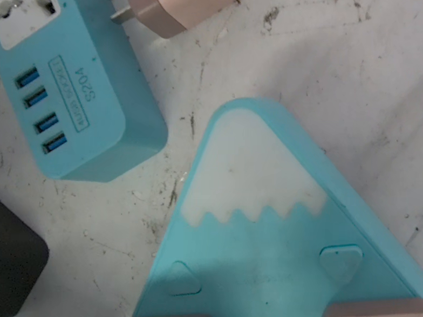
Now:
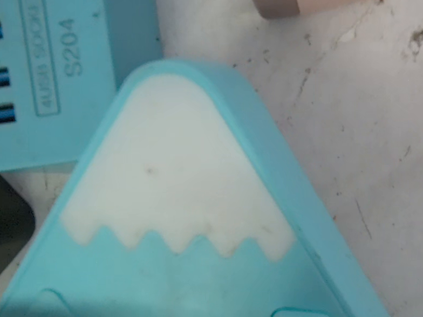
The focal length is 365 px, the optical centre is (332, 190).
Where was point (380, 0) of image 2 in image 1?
[237, 2]
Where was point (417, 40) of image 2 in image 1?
[268, 20]
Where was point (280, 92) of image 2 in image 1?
[189, 84]
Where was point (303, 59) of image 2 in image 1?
[198, 57]
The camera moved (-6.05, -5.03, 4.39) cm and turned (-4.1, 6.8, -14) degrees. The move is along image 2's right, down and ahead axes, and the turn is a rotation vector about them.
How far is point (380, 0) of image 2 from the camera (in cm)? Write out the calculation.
In image 1: (237, 2)
Lens distortion: small, but non-square pixels can throw off triangulation
Estimated depth ≈ 12.7 cm
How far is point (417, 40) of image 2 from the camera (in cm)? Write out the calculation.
In image 1: (268, 20)
Lens distortion: small, but non-square pixels can throw off triangulation
Estimated depth ≈ 12.7 cm
